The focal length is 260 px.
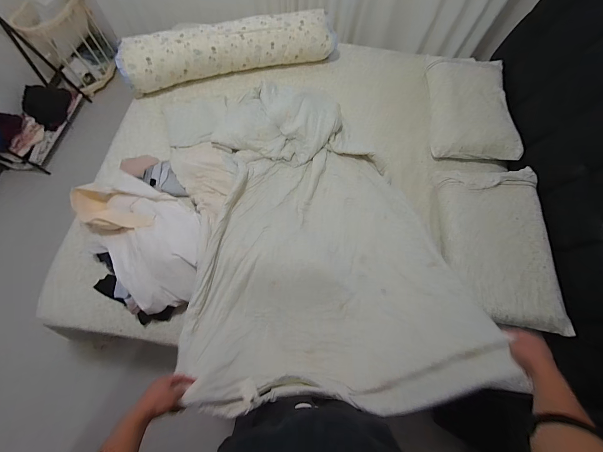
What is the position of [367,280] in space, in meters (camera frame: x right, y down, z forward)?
(0.268, 0.221, 1.050)

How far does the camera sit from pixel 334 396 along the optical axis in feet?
2.544

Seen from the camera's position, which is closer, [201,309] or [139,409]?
[139,409]

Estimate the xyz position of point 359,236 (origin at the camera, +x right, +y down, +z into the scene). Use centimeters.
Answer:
(25.7, 4.8, 113.6)

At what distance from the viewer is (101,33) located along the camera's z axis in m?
1.859

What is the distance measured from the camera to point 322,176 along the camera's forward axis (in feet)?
4.094

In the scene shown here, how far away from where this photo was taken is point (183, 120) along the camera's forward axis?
4.328 feet

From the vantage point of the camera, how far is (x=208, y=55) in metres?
1.302

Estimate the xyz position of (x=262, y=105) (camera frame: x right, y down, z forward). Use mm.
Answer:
(-195, -607, 1307)

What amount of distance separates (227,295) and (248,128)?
31.11 inches

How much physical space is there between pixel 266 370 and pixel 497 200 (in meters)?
1.164

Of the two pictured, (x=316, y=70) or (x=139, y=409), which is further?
(x=316, y=70)

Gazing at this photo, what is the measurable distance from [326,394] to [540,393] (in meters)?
0.517

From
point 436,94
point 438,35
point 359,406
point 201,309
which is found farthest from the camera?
point 438,35

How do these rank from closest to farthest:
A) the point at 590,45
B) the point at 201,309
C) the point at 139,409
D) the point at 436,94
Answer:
the point at 139,409, the point at 201,309, the point at 590,45, the point at 436,94

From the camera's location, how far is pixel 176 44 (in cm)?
125.9

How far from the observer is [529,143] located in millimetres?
1270

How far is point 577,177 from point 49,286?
2208 millimetres

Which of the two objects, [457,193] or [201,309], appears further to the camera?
[457,193]

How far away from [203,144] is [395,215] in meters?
0.964

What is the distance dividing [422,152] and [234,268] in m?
1.103

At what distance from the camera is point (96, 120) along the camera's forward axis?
1996 millimetres

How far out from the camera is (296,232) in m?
1.061
